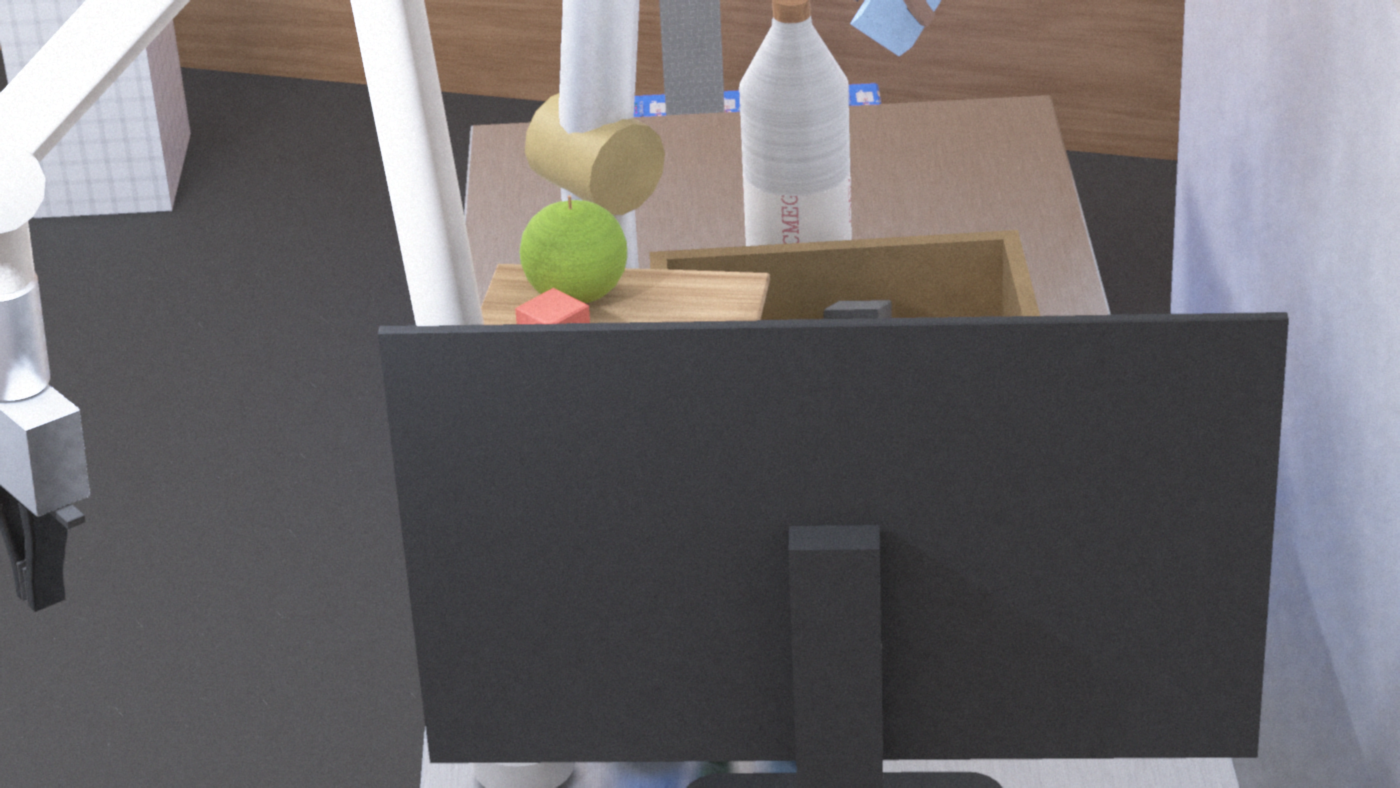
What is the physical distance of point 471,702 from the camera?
6.358ft

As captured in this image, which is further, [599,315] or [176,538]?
[176,538]

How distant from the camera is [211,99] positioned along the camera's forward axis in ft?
16.323

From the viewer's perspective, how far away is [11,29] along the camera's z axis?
4.484m

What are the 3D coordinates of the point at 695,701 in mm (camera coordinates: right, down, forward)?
(-3, 196, 1930)

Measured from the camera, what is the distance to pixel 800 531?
6.052 feet

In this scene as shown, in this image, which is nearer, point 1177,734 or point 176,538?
point 1177,734

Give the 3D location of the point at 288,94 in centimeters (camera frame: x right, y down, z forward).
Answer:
(-67.7, -49.3, 497.8)

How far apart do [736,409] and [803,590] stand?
12.4 cm

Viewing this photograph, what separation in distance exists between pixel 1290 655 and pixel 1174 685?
64.4 cm

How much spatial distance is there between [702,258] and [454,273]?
612mm

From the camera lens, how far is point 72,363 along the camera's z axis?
4302 millimetres

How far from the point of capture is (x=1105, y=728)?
6.324 ft

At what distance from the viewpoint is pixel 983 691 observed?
191.5 centimetres

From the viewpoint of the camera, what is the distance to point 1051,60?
4624 millimetres

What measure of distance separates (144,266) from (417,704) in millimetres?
1176

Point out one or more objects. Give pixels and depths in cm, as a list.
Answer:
- bottle (795,136): 242.1 cm
